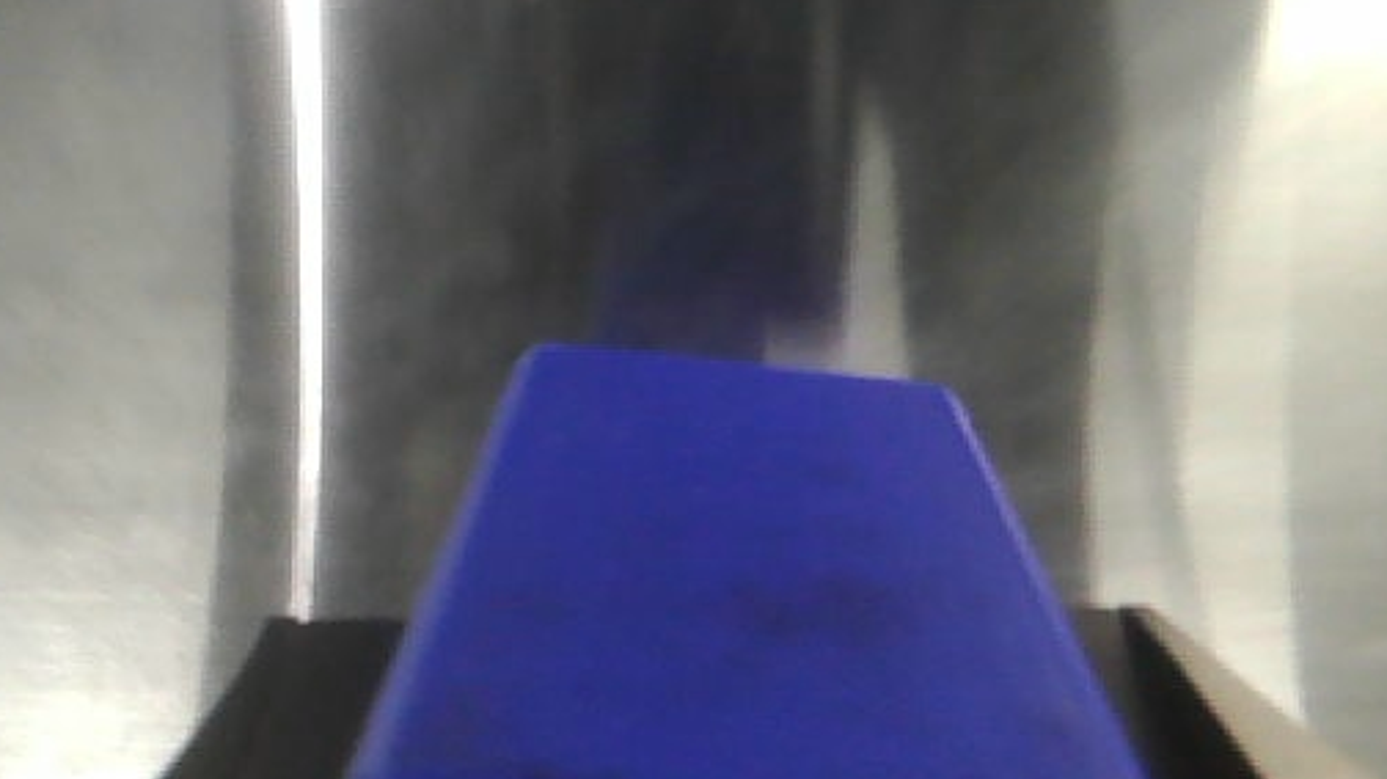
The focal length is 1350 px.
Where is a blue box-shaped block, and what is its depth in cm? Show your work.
Pixel: (738, 711)
Edge pixels: (383, 695), (1102, 695)
Span in the image = 1102 - 383 = 719 px
True span ≈ 3.7 cm
Distance = focal length × true span / span in the image = 1350 × 3.7 / 719 = 6.9 cm
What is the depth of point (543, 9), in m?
0.179
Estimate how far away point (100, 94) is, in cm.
18.2
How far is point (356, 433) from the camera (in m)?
0.188
